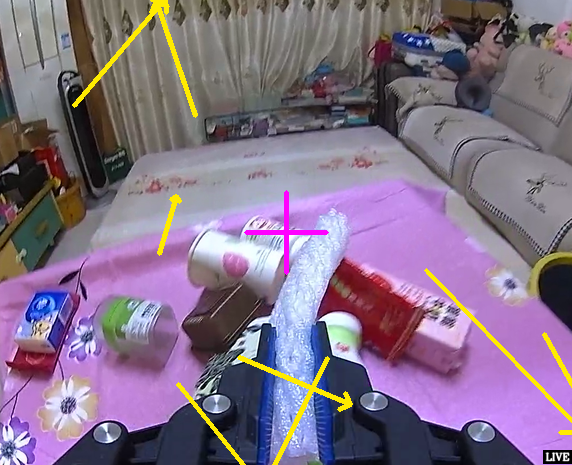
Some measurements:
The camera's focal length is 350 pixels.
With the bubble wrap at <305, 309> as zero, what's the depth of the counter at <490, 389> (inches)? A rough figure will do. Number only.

5

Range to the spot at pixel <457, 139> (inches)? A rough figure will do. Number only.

61

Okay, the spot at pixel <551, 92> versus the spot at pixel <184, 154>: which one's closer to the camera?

spot at pixel <551, 92>

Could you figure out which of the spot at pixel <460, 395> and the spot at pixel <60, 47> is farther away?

spot at pixel <60, 47>

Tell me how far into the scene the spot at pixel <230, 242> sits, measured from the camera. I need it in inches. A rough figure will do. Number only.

13

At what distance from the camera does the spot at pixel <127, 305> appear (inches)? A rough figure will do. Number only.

12

